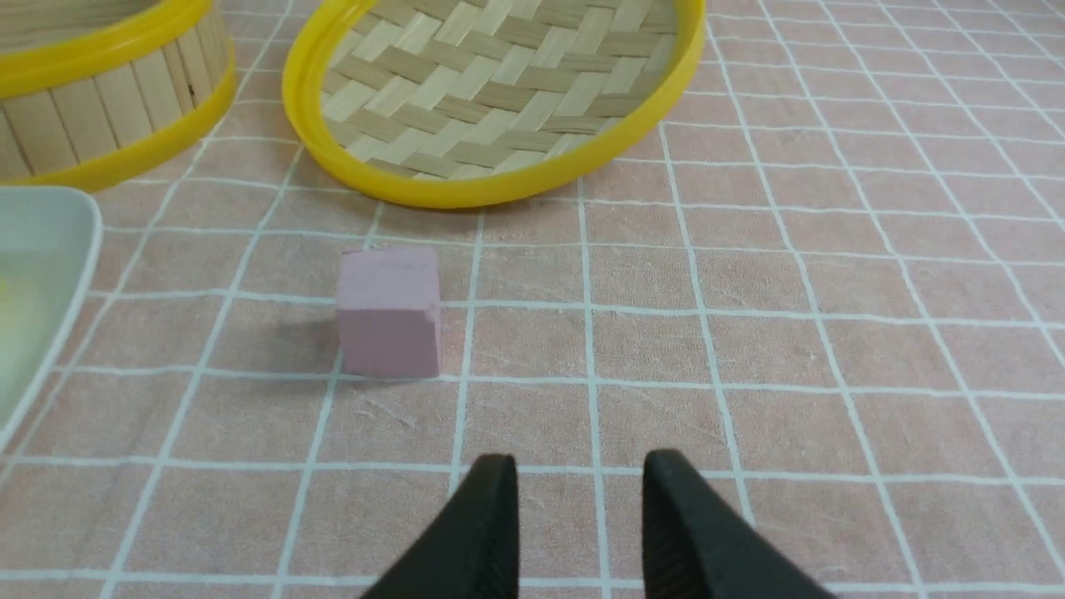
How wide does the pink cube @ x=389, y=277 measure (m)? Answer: 0.035 meters
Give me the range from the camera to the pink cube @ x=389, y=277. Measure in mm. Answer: 272 millimeters
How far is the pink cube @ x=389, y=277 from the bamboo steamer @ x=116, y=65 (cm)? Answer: 18.2 centimeters
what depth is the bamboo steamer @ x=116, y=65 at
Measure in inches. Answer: 13.4 inches
